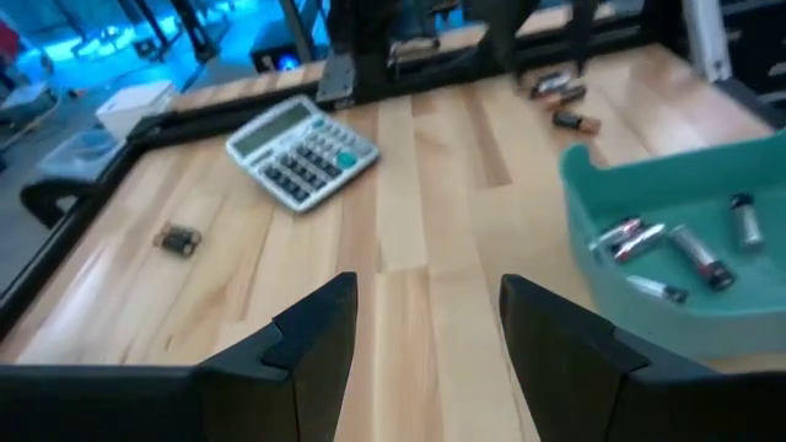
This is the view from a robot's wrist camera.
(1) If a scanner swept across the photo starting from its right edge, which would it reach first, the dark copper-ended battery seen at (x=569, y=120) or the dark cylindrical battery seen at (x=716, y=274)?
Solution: the dark cylindrical battery
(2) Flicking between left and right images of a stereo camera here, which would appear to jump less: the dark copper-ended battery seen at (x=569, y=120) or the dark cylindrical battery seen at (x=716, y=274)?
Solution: the dark copper-ended battery
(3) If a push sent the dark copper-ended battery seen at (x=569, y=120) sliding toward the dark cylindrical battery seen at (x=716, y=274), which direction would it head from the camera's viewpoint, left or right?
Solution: right
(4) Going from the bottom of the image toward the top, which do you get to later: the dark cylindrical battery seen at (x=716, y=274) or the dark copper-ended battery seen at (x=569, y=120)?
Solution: the dark copper-ended battery
